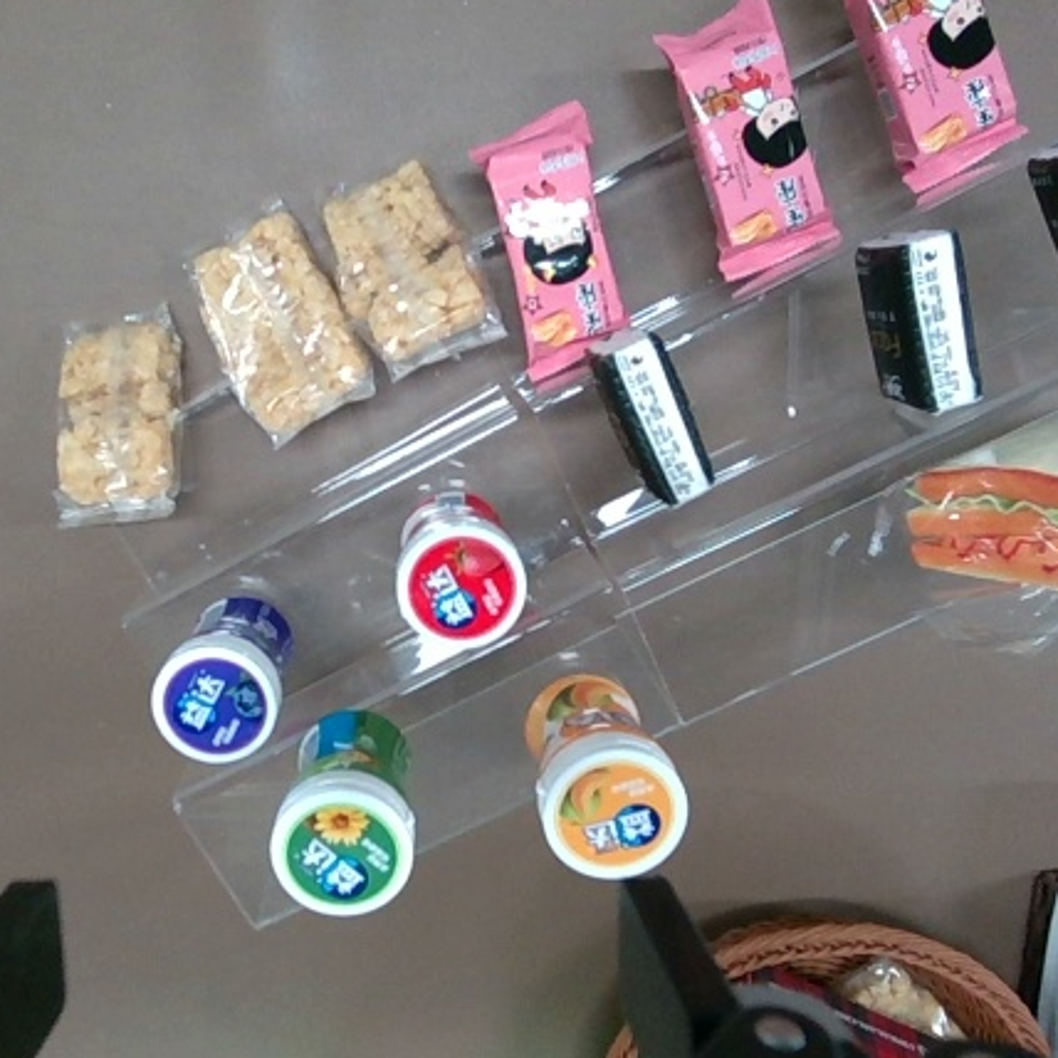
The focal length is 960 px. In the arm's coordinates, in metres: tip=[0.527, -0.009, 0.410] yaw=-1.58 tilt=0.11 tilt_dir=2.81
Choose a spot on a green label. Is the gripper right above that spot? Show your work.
Green label: pixel (344, 831)
Spot straight below the gripper: (409, 545)
Offset right in the picture: about -0.023 m
Offset up in the picture: about -0.095 m
Picture right, in the arm's axes = (cos(yaw), sin(yaw)) = (cos(-1.58), sin(-1.58)) = (-0.009, -1.000)
Picture up, in the arm's axes = (-sin(yaw), cos(yaw)) = (1.000, -0.009)
Move = offset right * picture right + offset up * picture up = -0.023 * (-0.009, -1.000) + (-0.095) * (1.000, -0.009) = (-0.095, 0.024) m
New position = tip + move = (0.527, -0.009) + (-0.095, 0.024) = (0.432, 0.015) m
Length of the move = sqrt((-0.095)^2 + 0.024^2) = 0.098 m
Lined up (within 0.02 m)? 0.098 >= 0.02, so no
